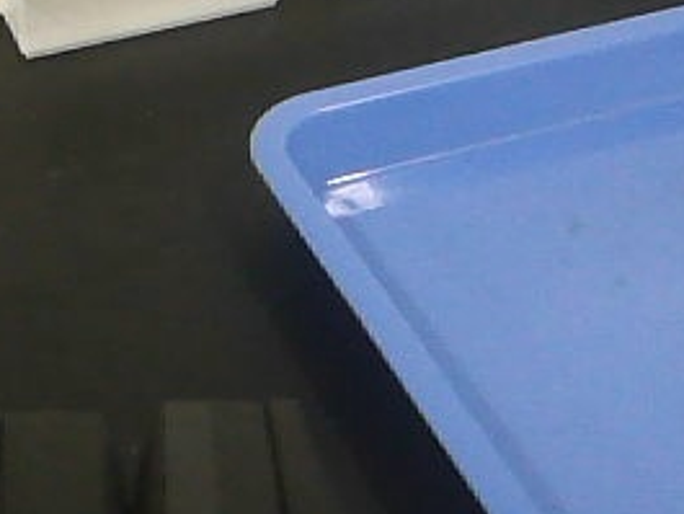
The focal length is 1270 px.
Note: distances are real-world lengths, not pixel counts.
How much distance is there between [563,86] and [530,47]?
0.02 m

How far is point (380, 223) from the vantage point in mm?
496

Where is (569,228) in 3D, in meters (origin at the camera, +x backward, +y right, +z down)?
(-0.500, 0.084, -0.011)

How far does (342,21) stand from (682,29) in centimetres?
15.0

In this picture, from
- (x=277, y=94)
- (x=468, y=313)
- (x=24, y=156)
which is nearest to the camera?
(x=468, y=313)

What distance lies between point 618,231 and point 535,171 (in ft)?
0.14

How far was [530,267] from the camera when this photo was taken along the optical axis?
482mm

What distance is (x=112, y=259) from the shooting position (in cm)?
47.5

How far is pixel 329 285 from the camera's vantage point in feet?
1.55

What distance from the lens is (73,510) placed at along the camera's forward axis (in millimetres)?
97

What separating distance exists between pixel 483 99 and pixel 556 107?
0.04 metres

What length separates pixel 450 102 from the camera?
518 millimetres

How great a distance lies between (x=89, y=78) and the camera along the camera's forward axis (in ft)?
1.84

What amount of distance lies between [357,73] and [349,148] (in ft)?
0.25

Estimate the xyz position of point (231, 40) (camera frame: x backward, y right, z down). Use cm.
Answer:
(-59.1, -5.1, -10.2)

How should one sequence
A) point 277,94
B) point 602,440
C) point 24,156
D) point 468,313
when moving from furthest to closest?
1. point 277,94
2. point 24,156
3. point 468,313
4. point 602,440

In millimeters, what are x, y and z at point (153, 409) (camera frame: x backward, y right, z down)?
(-422, -62, 51)

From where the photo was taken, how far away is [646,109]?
1.826 ft

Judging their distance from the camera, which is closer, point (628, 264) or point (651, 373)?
point (651, 373)

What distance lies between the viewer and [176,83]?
56.2 cm

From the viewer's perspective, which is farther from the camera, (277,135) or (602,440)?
(277,135)

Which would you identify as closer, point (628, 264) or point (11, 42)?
point (628, 264)

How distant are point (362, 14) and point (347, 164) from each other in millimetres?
129
